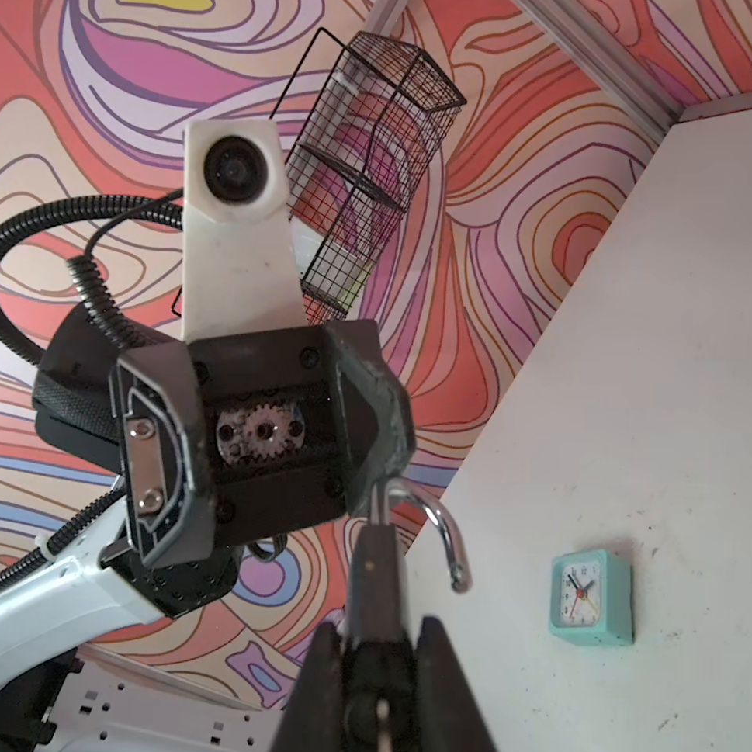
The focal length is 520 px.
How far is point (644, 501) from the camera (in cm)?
44.4
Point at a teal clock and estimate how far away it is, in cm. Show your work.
Location: (590, 618)
Edges: (551, 597), (631, 597)
Span in pixels = 631 - 551 = 80 px
True span: about 6.3 cm
Depth = focal length * true span / span in pixels = 520 * 6.3 / 80 = 41.0 cm
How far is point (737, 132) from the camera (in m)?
0.560
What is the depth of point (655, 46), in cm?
62.8
